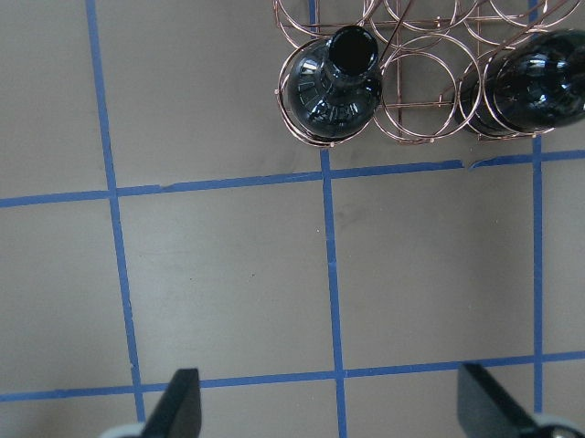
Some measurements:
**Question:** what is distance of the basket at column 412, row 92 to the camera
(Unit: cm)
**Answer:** 47 cm

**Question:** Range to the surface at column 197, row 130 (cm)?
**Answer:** 47 cm

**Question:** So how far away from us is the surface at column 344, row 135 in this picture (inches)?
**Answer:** 13 in

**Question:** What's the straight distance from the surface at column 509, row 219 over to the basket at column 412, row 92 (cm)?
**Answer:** 18 cm

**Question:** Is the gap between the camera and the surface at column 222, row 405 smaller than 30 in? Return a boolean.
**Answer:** true

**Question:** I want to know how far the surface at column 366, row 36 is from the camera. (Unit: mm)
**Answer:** 212 mm

